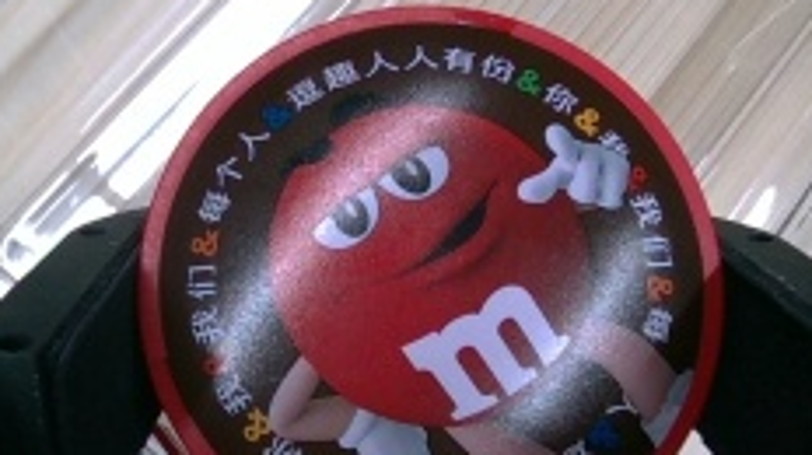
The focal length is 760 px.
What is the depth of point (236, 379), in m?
0.072
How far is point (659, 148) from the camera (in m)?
0.078
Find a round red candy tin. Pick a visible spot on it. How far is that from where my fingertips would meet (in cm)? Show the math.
Where the fingertips would meet: pixel (432, 313), depth: about 11.4 cm
Round red candy tin: pixel (432, 295), depth: about 7.3 cm
Ahead = object depth - fingertip depth = 7.3 - 11.4 = -4.1 cm
Right of the fingertips: about -0.3 cm
Down from the fingertips: about -0.4 cm
Distance = sqrt(ahead^2 + right^2 + down^2) = sqrt((-4.1)^2 + (-0.3)^2 + (-0.4)^2) = 4.1 cm
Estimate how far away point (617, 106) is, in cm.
7.9
